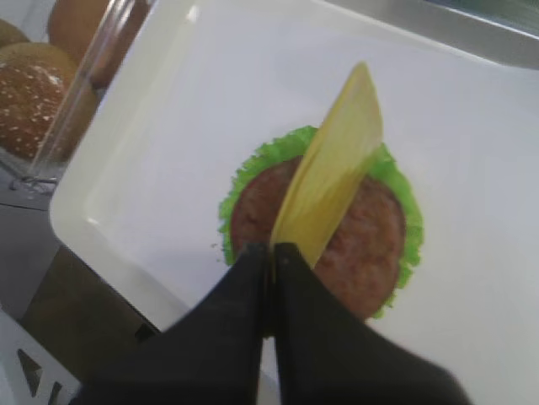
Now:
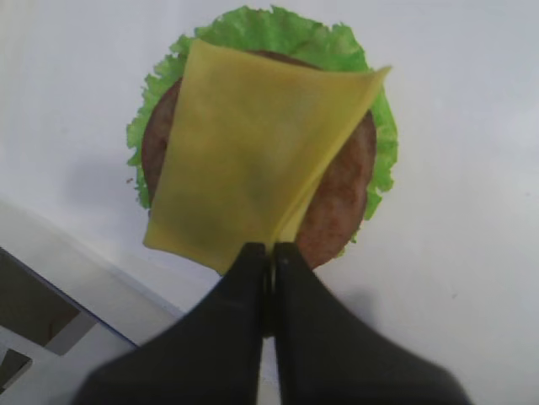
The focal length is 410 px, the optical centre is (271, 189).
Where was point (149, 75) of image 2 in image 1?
[238, 169]
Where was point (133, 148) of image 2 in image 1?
[223, 220]
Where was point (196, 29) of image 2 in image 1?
[274, 139]
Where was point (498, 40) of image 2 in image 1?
[503, 156]
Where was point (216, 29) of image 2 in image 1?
[288, 140]
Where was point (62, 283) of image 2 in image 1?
[154, 324]
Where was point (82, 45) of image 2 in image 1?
[189, 144]
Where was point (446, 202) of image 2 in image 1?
[466, 278]
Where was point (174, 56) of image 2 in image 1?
[257, 156]
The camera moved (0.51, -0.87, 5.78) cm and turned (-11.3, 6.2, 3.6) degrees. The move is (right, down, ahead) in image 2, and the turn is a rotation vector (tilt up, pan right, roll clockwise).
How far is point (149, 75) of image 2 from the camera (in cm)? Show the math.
Same point in image 1: (238, 169)
Lens distortion: small
Without the rotation = (238, 169) rotated by (11.3, -6.2, -3.6) degrees = (187, 89)
Disparity in x = 187 − 149 = 38 px
Pixels from centre = 187 − 271 = -84 px
Depth = (focal length × move right − pixels from centre × move ahead) / disparity = (410 × 0.51 − (-84) × 5.78) / 38 = (209.1 − (-485.52)) / 38 = 694.62 / 38 = 18.3 cm
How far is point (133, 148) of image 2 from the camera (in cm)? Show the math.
Same point in image 1: (223, 220)
Lens distortion: small
Without the rotation = (223, 220) rotated by (11.3, -6.2, -3.6) degrees = (176, 143)
Disparity in x = 176 − 133 = 43 px
Pixels from centre = 176 − 271 = -95 px
Depth = (focal length × move right − pixels from centre × move ahead) / disparity = (410 × 0.51 − (-95) × 5.78) / 43 = (209.1 − (-549.1)) / 43 = 758.2 / 43 = 17.6 cm
